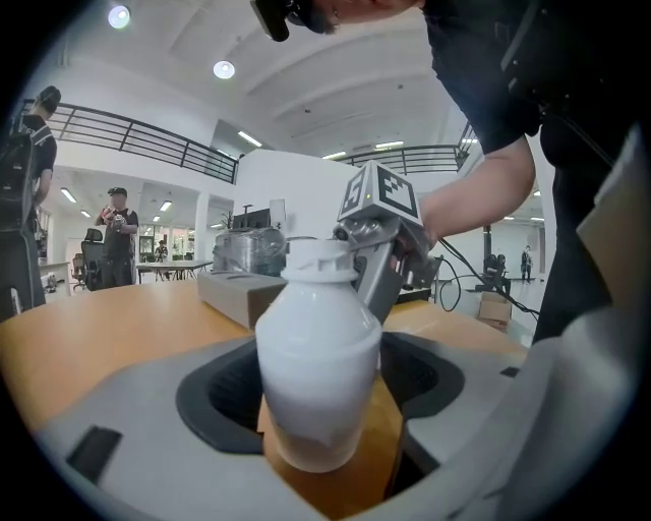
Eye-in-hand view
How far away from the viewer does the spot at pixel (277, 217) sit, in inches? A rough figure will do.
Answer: 139 inches
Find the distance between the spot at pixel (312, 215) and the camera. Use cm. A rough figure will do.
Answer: 363 centimetres
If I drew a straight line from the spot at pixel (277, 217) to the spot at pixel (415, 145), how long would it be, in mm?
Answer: 5461 millimetres
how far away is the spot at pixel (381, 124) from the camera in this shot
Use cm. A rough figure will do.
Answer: 594 centimetres
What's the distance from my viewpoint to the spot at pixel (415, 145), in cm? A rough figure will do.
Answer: 433 centimetres
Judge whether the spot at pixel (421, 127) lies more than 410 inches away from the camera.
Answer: Nope
